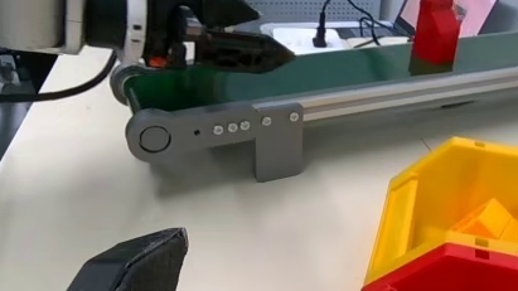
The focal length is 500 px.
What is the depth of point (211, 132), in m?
0.38
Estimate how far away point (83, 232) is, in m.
0.37
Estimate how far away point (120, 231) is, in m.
0.37
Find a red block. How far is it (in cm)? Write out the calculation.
Pixel: (437, 23)
Opposite edges: (417, 24), (458, 31)
Span in the image = sqrt((458 - 417)**2 + (31 - 24)**2) = 42 px
Real span ~ 4.1 cm
Depth = focal length * real span / span in the image = 500 * 4.1 / 42 = 48.8 cm
